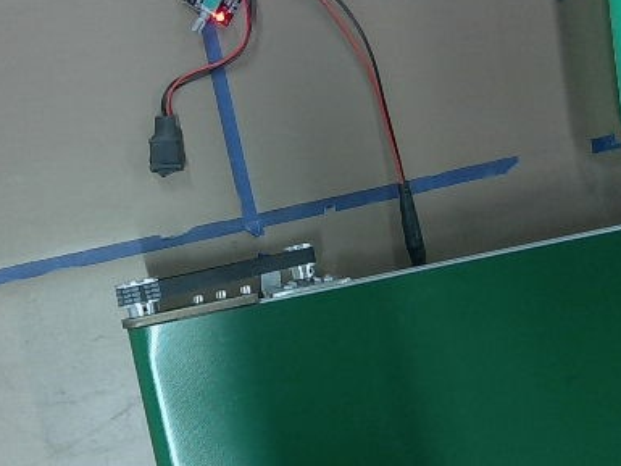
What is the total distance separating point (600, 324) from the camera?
45.2 cm

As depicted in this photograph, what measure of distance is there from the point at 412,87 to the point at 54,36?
0.789 feet

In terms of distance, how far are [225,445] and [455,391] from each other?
0.139 m

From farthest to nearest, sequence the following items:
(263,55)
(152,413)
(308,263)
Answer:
(263,55) > (308,263) > (152,413)

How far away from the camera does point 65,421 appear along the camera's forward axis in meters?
0.491

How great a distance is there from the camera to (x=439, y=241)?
20.39 inches

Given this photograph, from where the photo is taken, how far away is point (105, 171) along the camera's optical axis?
19.47 inches

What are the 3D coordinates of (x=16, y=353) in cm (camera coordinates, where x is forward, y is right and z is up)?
(48.8, -19.8, -8.1)

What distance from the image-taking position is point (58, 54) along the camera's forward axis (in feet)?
1.613

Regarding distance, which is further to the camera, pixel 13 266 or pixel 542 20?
pixel 542 20

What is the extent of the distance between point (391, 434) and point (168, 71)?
0.897ft

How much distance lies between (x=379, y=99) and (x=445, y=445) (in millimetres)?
229

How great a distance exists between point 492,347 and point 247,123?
21.3 cm

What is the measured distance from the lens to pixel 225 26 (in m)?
0.502

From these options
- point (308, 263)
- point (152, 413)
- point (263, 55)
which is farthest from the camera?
point (263, 55)

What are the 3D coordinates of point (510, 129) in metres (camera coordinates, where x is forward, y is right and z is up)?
(0.523, 0.134, 0.069)

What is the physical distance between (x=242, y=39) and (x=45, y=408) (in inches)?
11.07

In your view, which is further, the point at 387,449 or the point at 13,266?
the point at 13,266

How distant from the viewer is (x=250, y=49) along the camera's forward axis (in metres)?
0.505

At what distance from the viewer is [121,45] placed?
19.53 inches

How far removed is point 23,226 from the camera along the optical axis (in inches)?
19.24

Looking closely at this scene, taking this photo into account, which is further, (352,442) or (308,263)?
(308,263)

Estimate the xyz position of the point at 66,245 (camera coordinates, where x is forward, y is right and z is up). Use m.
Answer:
(0.492, -0.163, -0.008)
